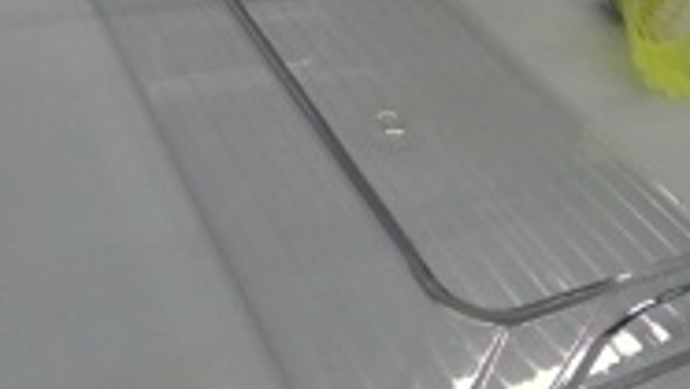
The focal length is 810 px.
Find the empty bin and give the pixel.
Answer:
(283, 64)

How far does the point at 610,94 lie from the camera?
1.057 feet

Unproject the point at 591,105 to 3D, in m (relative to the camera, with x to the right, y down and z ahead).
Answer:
(0.096, -0.035, 0.314)

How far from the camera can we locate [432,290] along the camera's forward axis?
127 millimetres

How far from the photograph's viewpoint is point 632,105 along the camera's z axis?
31.9 cm

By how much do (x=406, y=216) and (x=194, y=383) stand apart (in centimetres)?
8.7

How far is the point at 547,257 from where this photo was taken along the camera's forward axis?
9.69 inches

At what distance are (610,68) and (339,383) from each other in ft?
0.605

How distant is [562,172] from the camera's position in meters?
0.279

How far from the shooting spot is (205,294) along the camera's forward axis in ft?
0.701

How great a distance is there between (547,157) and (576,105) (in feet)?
0.133

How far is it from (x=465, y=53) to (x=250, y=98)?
0.516ft

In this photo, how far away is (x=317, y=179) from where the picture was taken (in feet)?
0.542

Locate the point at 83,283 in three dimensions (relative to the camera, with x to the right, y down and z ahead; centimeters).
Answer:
(-6.8, 2.3, 21.0)

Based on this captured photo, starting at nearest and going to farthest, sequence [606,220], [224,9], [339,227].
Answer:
[339,227] → [224,9] → [606,220]

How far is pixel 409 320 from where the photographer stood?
0.142 m

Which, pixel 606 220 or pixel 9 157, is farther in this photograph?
pixel 606 220

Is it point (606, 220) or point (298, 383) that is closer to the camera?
point (298, 383)
